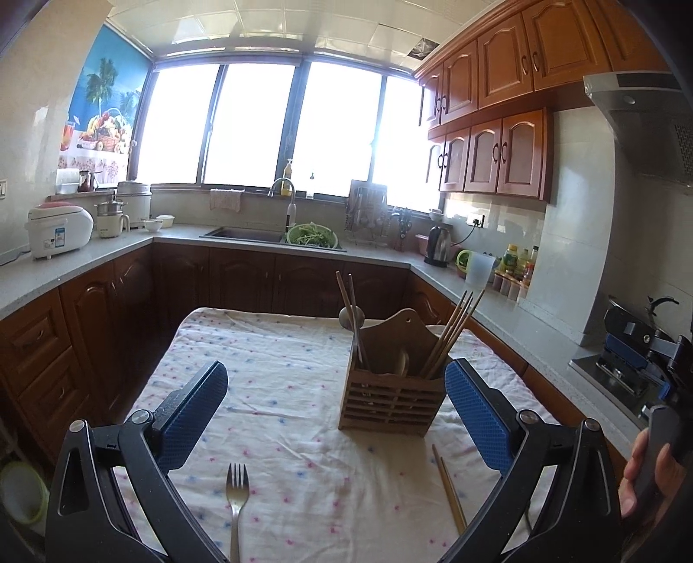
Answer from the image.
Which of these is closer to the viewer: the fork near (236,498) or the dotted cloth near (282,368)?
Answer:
The fork, by the look of it.
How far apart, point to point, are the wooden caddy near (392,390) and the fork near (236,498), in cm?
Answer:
approx 24.7cm
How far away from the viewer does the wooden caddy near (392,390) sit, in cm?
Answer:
That's 33.7cm.
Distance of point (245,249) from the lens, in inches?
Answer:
Roughly 50.9in from the viewpoint.
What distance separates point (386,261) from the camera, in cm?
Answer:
Maybe 140.1cm.
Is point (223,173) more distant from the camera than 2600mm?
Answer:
nope
